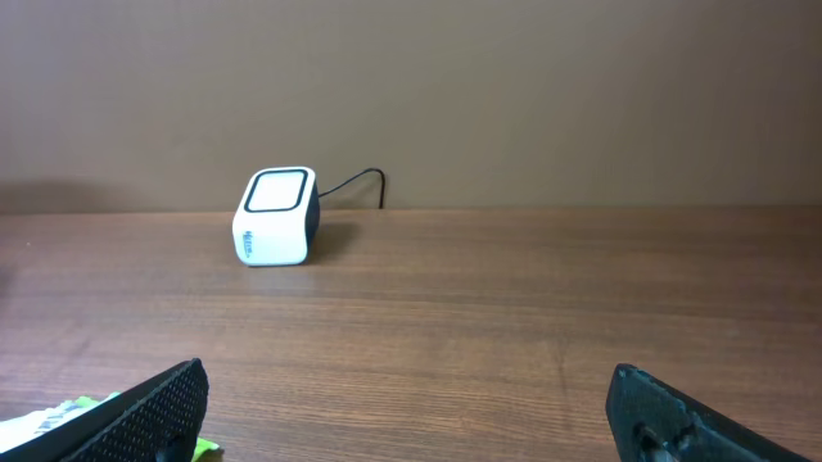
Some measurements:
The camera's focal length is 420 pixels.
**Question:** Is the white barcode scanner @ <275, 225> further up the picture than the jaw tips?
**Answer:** yes

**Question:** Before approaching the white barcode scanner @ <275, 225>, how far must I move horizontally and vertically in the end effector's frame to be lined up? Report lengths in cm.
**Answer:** left 15.6, down 12.5

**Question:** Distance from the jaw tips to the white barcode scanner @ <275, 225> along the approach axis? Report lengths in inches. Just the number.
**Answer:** 14.6

